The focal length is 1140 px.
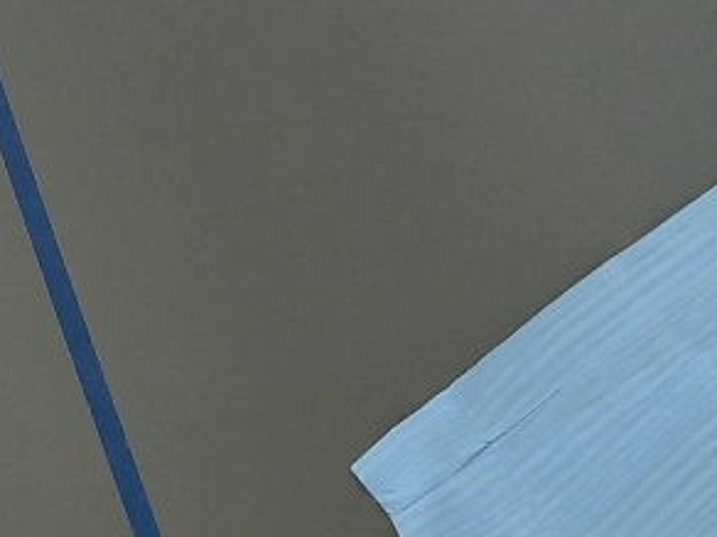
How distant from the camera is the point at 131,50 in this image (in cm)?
48.5

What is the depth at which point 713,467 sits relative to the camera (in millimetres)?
441

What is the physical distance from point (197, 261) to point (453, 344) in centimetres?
10.7

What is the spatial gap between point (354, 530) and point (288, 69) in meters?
0.19

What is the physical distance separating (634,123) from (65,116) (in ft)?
0.76

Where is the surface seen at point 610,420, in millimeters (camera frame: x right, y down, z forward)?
(94, 58, 446)

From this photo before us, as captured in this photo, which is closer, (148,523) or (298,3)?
(148,523)

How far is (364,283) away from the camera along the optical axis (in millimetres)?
460

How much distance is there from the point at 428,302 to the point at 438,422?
0.05 metres

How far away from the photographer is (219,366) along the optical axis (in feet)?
1.48

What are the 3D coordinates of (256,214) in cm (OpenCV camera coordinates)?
(-4.1, -2.2, 46.6)

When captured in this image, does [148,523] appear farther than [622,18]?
No

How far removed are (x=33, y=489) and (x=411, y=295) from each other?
0.17 metres

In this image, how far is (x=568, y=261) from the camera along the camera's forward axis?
46.3 cm

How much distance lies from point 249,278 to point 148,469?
87 mm

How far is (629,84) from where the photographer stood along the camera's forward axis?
0.48 meters

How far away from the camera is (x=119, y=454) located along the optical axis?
0.44 m

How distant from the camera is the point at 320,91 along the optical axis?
1.576 feet

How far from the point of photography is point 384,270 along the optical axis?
1.513ft

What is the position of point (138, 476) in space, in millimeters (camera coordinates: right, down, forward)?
(-85, 82, 437)
